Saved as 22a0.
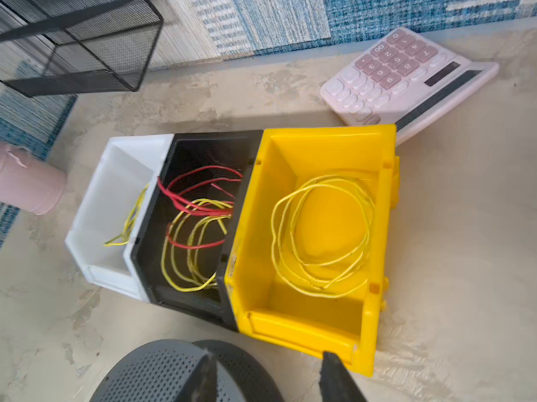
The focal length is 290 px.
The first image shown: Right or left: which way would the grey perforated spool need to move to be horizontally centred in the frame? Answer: right
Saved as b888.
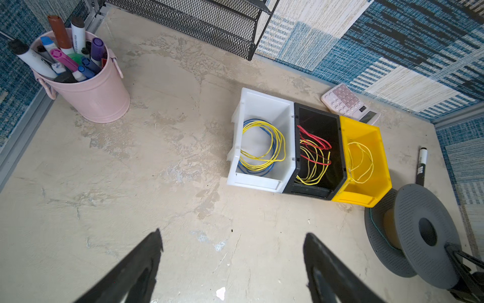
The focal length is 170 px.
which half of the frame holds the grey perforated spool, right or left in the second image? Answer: right
